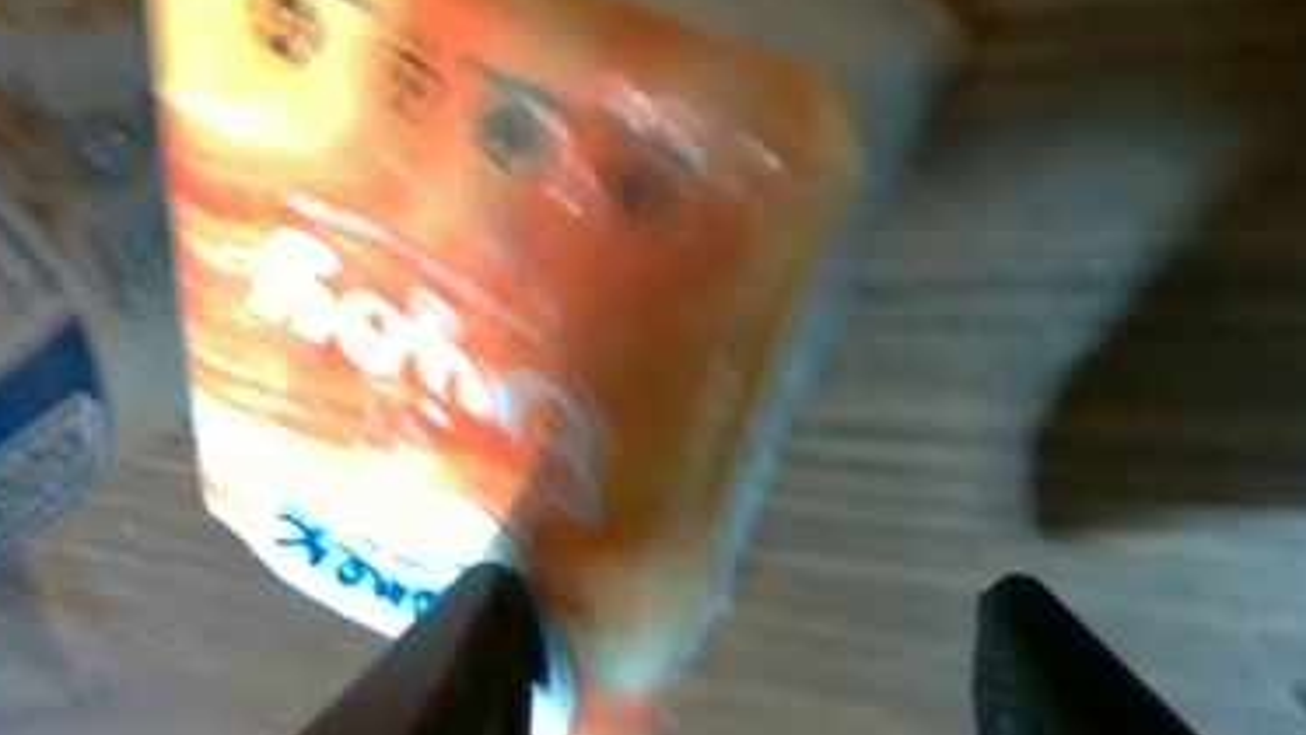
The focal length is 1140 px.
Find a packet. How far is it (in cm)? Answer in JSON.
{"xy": [547, 96], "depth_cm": 7.7}
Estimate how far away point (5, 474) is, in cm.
9.6
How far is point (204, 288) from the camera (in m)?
0.094
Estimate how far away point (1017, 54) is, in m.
0.083
